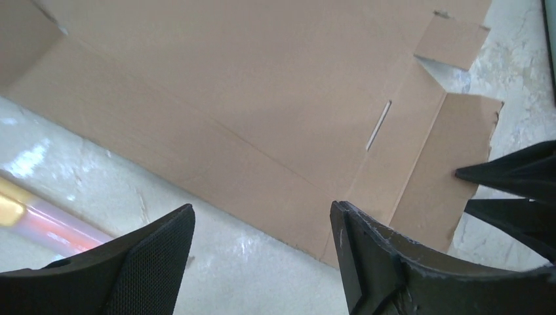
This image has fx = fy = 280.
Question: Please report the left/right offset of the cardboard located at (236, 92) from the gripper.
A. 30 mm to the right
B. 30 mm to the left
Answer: B. 30 mm to the left

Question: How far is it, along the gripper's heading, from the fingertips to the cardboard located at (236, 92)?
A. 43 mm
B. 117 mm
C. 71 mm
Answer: B. 117 mm

